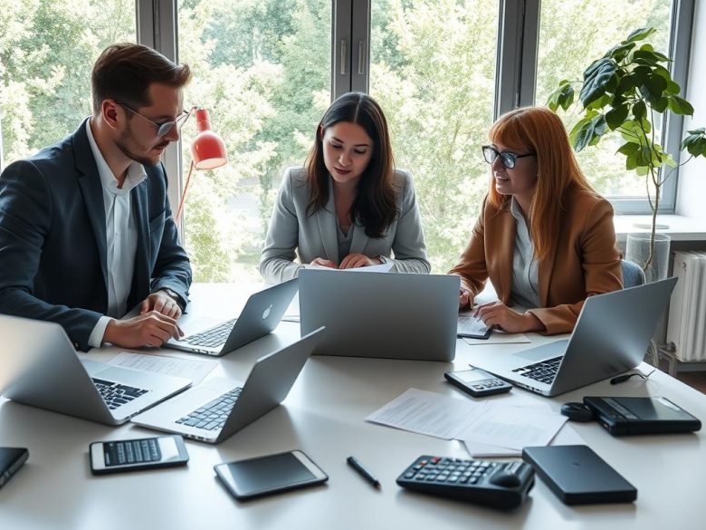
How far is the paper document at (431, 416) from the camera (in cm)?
136.8
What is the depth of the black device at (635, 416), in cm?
131.1
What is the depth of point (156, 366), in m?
1.604
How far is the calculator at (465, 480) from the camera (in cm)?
106.3
